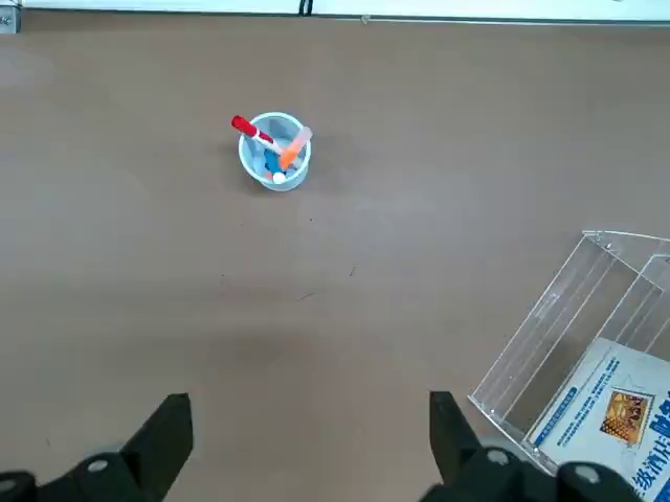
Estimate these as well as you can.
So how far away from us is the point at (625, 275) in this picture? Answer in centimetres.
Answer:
62.3 cm.
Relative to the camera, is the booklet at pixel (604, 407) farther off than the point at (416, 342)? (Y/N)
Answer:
N.
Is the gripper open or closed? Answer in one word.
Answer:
open
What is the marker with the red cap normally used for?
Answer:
writing or drawing
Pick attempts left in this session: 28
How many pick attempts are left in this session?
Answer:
28 pick attempts
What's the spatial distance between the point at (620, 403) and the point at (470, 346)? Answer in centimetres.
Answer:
19.9 cm.
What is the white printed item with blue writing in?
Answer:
a clear plastic holder
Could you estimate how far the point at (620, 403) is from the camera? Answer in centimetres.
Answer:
46.9 cm.
